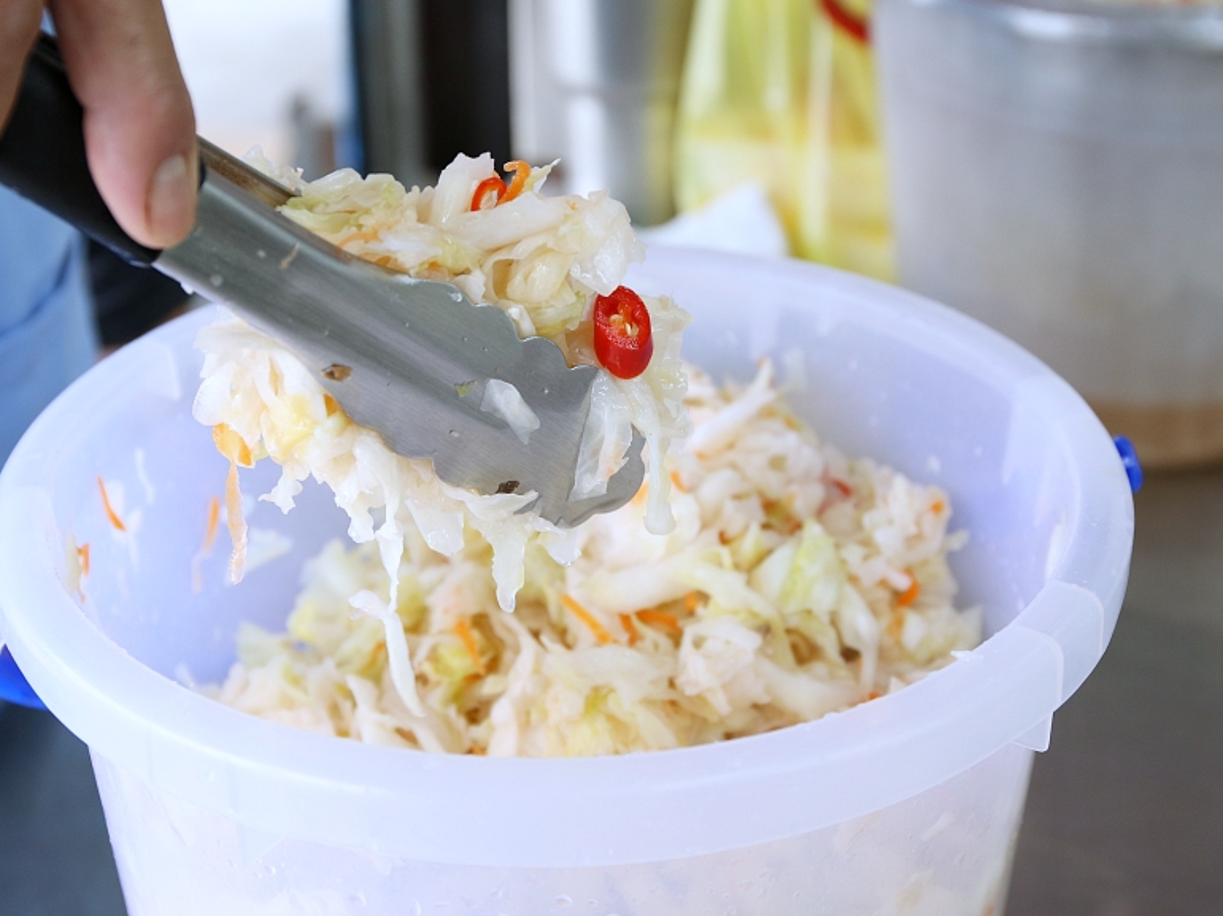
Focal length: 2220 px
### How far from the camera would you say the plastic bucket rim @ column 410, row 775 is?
40 cm

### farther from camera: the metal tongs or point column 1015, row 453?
point column 1015, row 453

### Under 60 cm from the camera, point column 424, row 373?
yes

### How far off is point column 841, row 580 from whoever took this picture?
51 cm

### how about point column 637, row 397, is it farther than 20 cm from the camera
yes

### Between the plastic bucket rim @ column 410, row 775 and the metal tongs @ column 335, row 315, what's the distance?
8 cm

